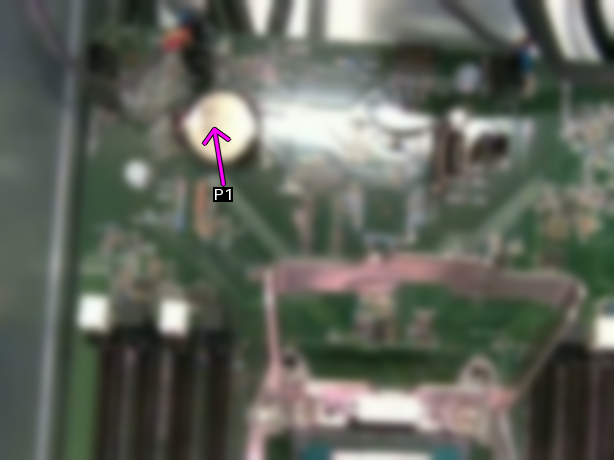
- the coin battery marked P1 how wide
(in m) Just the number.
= 0.023
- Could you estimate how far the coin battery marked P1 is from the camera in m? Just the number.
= 0.157
